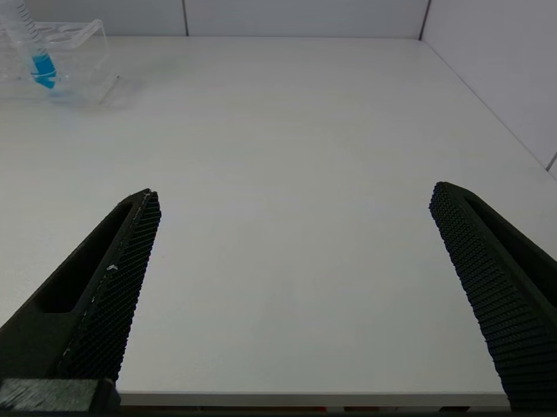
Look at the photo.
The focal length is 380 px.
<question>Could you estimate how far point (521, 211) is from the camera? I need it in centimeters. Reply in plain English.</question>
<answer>The camera's distance to point (521, 211) comes out to 33.8 cm.</answer>
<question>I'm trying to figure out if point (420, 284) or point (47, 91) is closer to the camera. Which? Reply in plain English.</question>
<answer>In this photo, of point (420, 284) and point (47, 91), the one closer to the camera is point (420, 284).</answer>
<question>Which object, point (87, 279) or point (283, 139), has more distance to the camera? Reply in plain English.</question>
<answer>Looking at point (87, 279) and point (283, 139), the one further back is point (283, 139).</answer>
